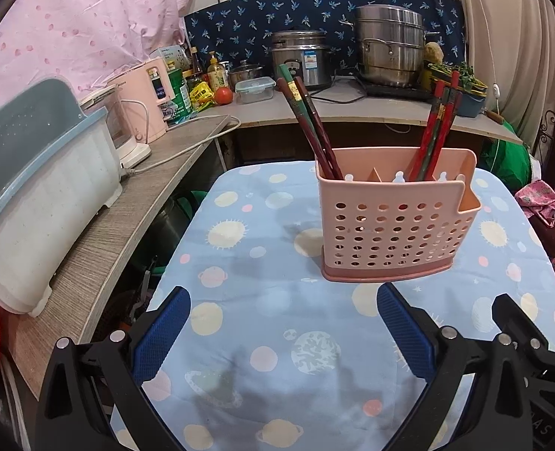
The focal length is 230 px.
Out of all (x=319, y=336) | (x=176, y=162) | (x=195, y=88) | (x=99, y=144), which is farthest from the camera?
(x=195, y=88)

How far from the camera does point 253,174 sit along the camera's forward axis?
0.477 meters

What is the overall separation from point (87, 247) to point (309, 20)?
1.192 meters

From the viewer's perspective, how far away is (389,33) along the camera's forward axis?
19.50 inches

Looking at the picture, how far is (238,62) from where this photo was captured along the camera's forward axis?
3.229 ft

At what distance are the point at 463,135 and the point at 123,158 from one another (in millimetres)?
1087

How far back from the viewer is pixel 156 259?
1.714 feet

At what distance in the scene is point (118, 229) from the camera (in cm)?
31.1

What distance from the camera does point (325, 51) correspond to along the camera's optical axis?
2.268 ft

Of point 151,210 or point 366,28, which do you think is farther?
point 366,28

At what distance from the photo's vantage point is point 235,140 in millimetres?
787

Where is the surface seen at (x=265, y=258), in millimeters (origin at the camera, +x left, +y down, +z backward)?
(16, 46, -315)

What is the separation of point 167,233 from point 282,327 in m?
0.445

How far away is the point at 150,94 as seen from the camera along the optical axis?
520 millimetres

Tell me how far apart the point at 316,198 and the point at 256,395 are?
12.21 inches

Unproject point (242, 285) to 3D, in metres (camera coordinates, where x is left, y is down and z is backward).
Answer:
(0.045, 0.078, -0.289)

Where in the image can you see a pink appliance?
(147, 99)

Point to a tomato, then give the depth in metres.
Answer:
(224, 95), 0.783 metres

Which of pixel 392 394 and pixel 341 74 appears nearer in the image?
pixel 392 394
